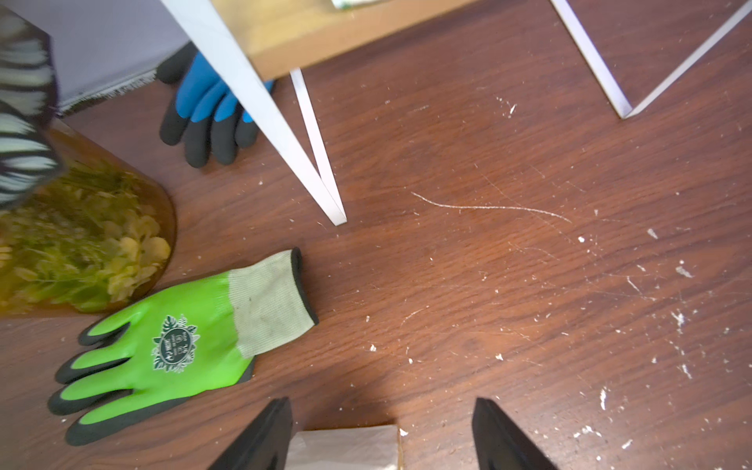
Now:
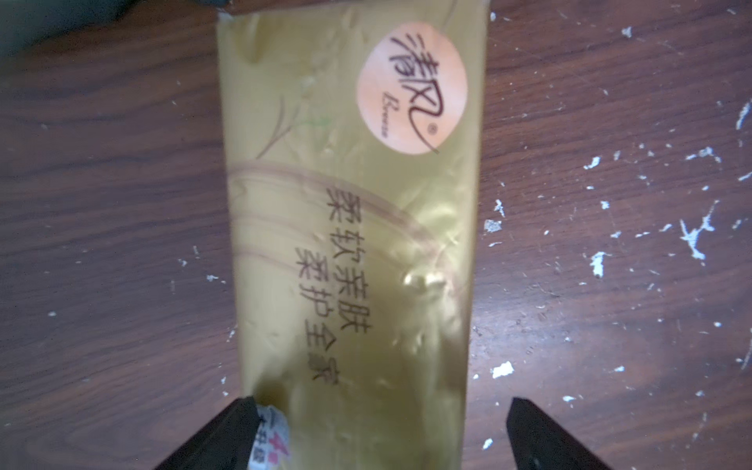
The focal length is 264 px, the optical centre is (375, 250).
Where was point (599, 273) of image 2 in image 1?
out of view
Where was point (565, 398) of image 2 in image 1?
out of view
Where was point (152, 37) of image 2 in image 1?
[204, 402]
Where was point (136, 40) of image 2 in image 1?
[195, 405]
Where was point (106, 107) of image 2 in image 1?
[173, 452]
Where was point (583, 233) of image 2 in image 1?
out of view
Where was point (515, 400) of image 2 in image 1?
on the gripper
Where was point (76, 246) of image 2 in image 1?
out of view
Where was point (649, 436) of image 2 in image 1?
out of view
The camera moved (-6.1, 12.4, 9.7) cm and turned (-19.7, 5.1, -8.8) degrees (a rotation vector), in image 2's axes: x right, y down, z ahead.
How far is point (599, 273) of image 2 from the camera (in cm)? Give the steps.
In image 1: out of view, so can't triangulate
Depth by eye ≈ 16.2 cm
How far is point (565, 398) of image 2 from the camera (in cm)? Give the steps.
In image 1: out of view, so can't triangulate
Depth by eye ≈ 17.1 cm
